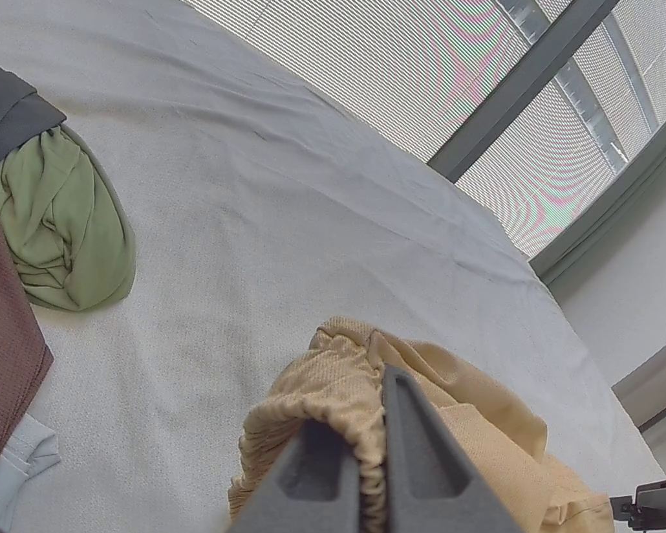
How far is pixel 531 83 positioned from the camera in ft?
3.596

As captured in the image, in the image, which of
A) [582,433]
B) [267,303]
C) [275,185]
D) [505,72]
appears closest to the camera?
[267,303]

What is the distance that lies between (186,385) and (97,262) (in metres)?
0.100

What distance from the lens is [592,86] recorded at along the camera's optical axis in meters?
1.143

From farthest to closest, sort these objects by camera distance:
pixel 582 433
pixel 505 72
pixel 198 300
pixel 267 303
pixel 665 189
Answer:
pixel 665 189, pixel 505 72, pixel 582 433, pixel 267 303, pixel 198 300

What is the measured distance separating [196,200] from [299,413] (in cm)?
31.0

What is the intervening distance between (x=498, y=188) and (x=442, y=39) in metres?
0.782

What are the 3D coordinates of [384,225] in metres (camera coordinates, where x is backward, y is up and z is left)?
(-0.597, 0.073, -0.092)

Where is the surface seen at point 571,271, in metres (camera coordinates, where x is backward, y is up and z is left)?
(-1.772, -0.086, -1.448)

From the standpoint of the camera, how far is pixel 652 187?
1409 mm

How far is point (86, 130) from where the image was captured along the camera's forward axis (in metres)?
0.277

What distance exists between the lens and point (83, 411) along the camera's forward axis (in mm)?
168

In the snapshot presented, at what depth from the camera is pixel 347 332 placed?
0.320ft

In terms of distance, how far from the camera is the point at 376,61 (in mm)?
1085

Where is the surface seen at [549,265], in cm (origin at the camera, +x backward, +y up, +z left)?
(-175.1, -3.9, -126.6)

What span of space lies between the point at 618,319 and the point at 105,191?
2.201 m

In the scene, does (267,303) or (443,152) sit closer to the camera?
(267,303)

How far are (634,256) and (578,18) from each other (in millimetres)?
1341

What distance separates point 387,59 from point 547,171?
40.60 inches

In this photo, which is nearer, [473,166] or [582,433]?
[582,433]

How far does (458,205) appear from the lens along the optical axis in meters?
1.131

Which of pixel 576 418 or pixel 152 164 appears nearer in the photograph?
pixel 152 164

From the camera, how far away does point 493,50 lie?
1.101 meters
